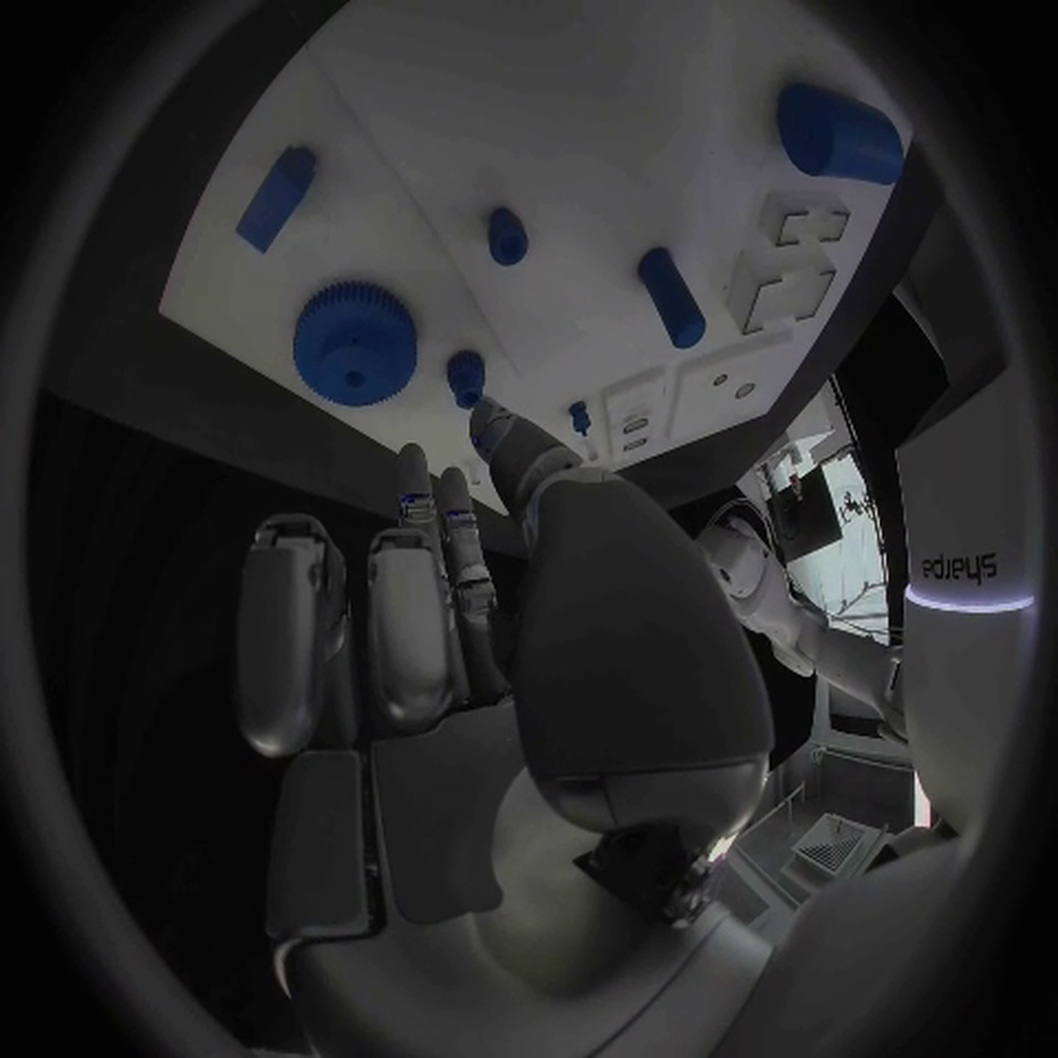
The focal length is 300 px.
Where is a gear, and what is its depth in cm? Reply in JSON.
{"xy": [351, 338], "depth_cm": 10.8}
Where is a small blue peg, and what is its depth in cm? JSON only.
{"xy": [466, 373], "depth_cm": 15.7}
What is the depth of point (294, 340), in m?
0.11
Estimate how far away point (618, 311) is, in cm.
13.5
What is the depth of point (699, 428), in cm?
30.9
